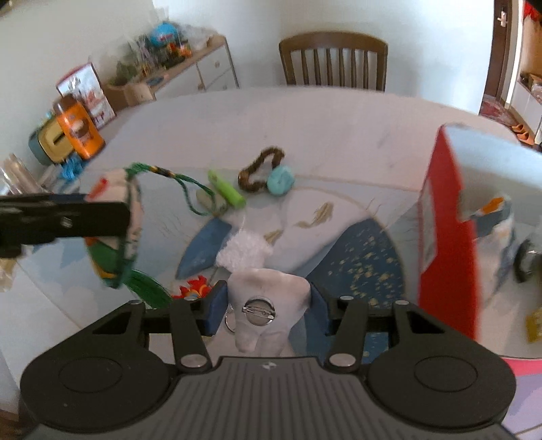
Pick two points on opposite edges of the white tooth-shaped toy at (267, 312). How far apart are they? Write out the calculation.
Real size ≈ 3.7 cm
Edges: (234, 312), (304, 312)
Size in the image = 304 - 234 = 70 px
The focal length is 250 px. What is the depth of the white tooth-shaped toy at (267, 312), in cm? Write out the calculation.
Distance from the camera = focal length × real size / size in the image = 250 × 3.7 / 70 = 13.2 cm
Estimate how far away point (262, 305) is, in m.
0.12
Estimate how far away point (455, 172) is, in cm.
15.4
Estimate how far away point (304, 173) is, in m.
0.33
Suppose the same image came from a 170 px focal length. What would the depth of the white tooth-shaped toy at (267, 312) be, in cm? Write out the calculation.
Distance from the camera = focal length × real size / size in the image = 170 × 3.7 / 70 = 9.0 cm
